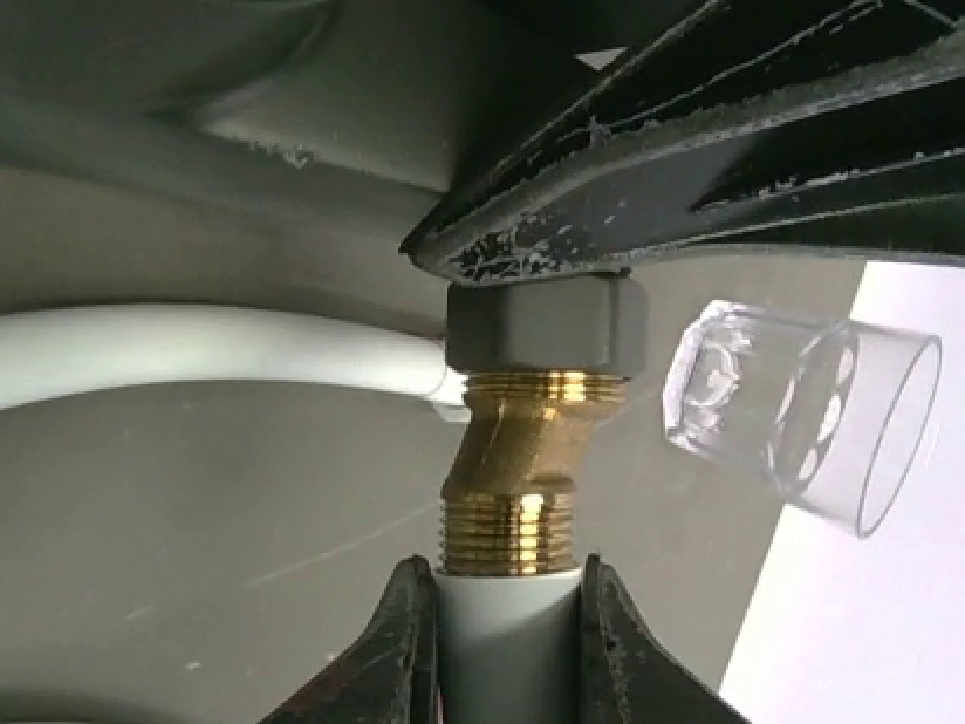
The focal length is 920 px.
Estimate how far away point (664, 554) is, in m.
0.44
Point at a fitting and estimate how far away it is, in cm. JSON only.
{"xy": [511, 490], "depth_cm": 12.6}
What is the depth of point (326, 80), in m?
0.10
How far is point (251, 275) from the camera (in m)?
0.19
